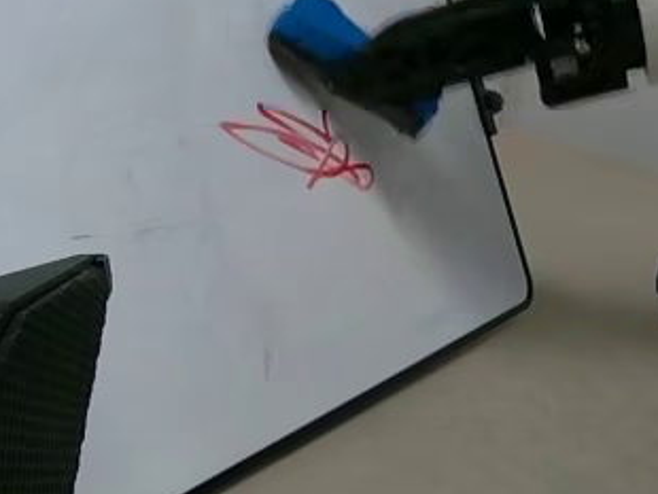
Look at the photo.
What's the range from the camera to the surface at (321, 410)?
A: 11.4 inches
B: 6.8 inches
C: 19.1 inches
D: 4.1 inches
A
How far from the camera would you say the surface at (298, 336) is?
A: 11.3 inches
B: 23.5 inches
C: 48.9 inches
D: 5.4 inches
A
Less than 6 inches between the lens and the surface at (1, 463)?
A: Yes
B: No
A
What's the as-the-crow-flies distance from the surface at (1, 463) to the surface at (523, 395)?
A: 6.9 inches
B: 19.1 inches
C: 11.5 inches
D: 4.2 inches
C
